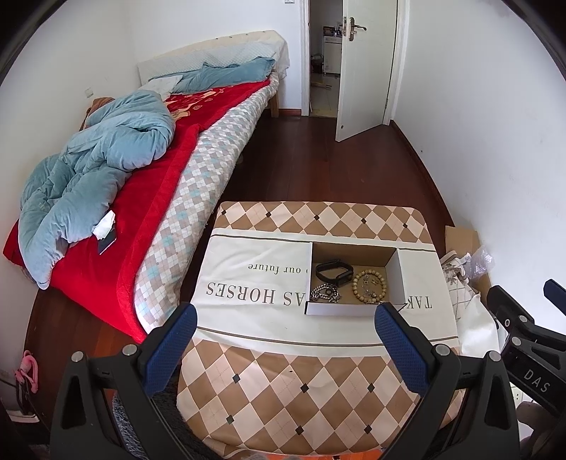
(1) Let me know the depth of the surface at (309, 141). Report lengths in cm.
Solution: 165 cm, roughly.
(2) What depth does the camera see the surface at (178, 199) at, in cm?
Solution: The depth is 57 cm.
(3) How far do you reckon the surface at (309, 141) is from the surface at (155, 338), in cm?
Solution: Approximately 182 cm.
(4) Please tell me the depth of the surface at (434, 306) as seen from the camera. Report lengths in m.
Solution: I'd say 0.38 m.
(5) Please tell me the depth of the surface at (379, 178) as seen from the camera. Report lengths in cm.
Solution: Around 134 cm.
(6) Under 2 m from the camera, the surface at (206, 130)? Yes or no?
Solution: yes
